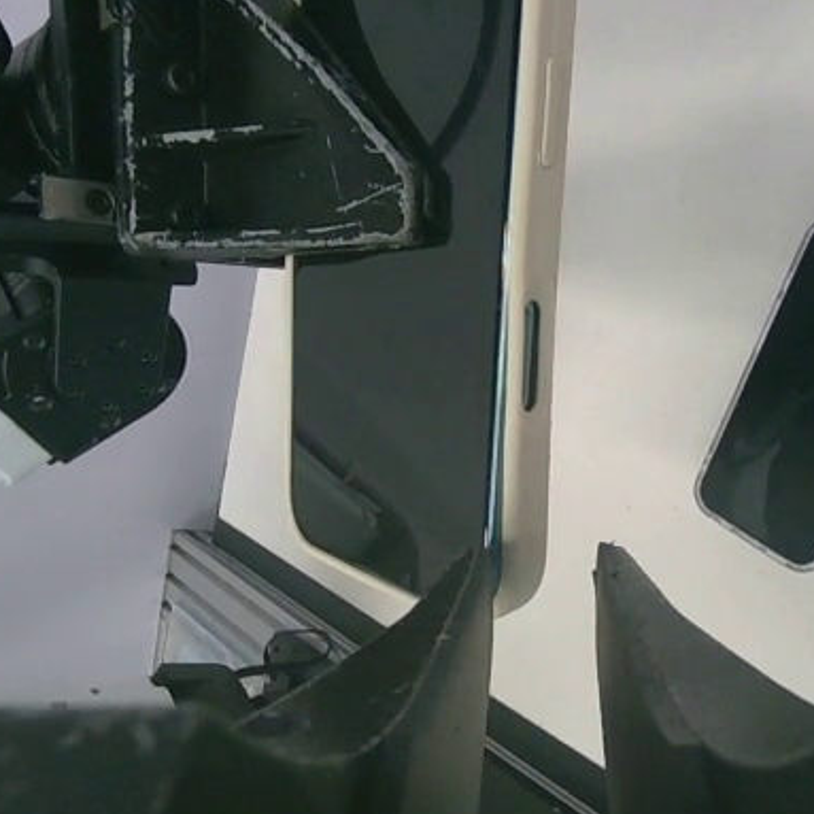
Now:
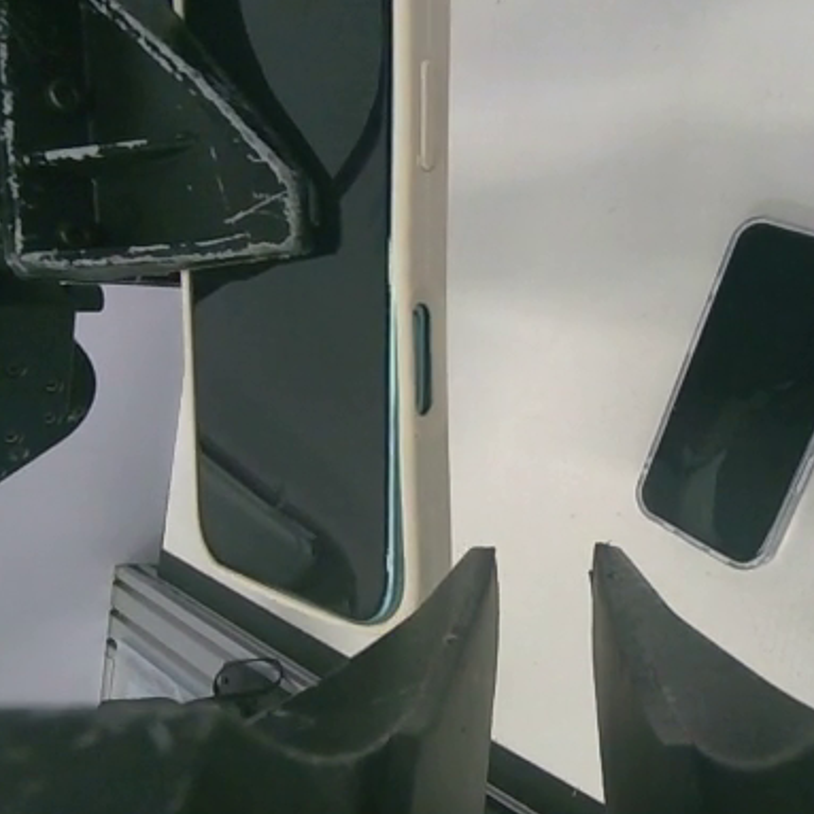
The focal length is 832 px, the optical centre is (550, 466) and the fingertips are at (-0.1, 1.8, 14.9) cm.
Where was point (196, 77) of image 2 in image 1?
[315, 65]
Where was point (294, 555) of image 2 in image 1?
[360, 528]
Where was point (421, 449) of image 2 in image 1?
[525, 445]
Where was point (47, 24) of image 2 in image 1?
[169, 8]
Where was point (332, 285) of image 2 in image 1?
[438, 276]
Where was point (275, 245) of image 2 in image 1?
[387, 235]
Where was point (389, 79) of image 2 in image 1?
[511, 74]
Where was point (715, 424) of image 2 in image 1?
[770, 416]
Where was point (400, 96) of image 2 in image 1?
[525, 93]
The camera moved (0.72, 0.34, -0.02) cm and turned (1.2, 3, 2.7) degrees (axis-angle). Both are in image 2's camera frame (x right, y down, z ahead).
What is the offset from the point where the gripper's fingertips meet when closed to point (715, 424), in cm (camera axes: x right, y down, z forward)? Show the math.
Same point in image 1: (770, 416)
Lens distortion: small
With the camera's turn undone = (770, 416) rotated by (-1.2, -3, -2.7) degrees = (722, 425)
Disparity in x = 722 - 715 = 7 px, too small to triangulate
Depth: about 38.5 cm
Right of the camera = (x - centre x) * depth / focal length = (715 - 550) * 38.5 / 832 = 7.6 cm
Down from the camera = (y - centre y) * depth / focal length = (424 - 466) * 38.5 / 832 = -1.9 cm
From the fingertips = (right, down, depth) - fingertips = (7.6, -1.9, 38.5) - (-0.1, 1.8, 14.9) = (7.7, -3.7, 23.6) cm
If I closed now, would that point be between the fingertips? no
